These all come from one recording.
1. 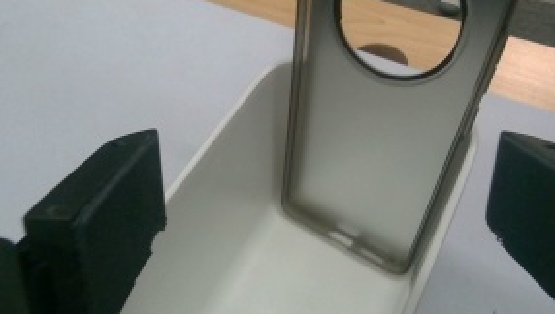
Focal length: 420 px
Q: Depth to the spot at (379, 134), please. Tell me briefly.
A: Maybe 19 centimeters.
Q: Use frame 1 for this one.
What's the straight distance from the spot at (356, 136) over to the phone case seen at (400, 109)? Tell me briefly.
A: Best guess: 3 centimeters.
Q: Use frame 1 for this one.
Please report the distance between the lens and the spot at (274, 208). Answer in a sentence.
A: It's 25 centimeters away.
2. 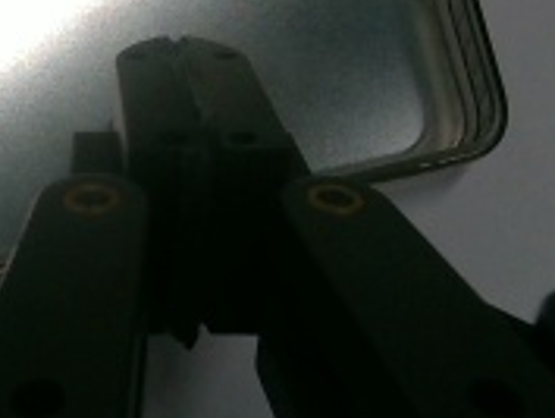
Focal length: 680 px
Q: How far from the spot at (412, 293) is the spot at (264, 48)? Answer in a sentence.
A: It's about 7 centimeters.
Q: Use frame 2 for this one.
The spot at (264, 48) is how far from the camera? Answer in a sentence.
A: It's 12 centimeters away.
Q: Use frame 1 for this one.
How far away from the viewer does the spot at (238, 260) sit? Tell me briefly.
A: 24 centimeters or so.
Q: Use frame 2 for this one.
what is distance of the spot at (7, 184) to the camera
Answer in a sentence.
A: It's 10 centimeters away.
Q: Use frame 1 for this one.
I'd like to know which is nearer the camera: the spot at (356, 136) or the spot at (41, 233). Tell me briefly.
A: The spot at (41, 233), by the look of it.
